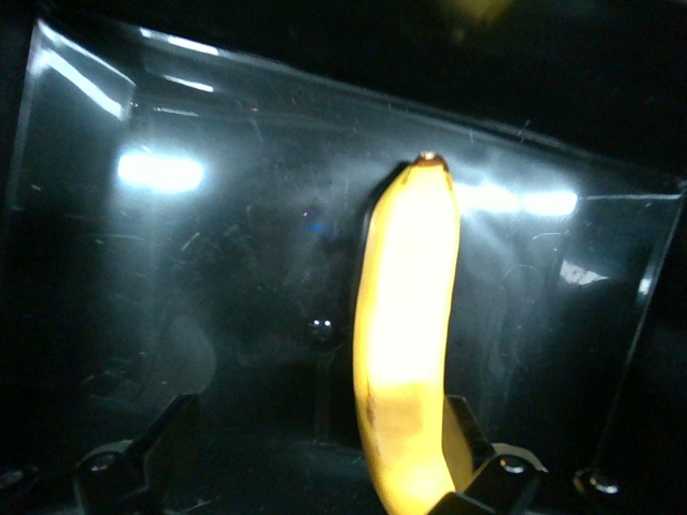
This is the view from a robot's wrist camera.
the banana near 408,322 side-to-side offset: 0.03 metres to the right
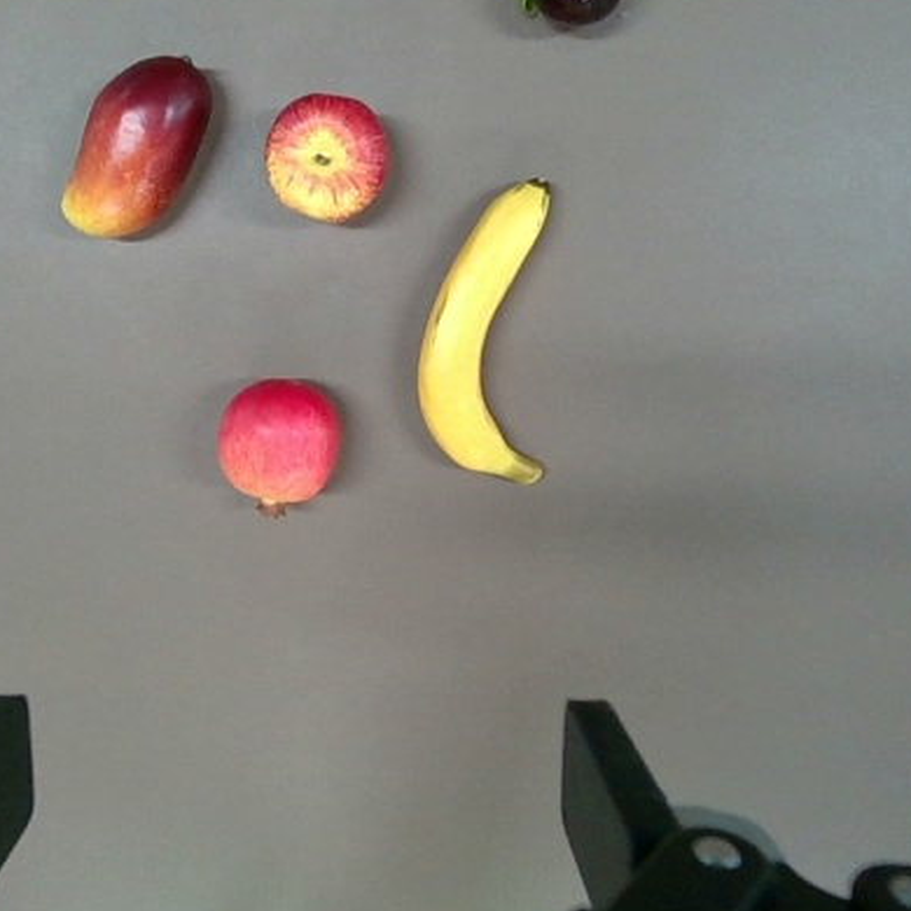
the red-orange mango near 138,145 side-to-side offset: 0.12 metres to the left
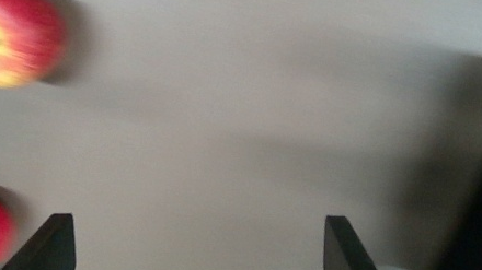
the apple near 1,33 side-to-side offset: 0.14 metres to the left
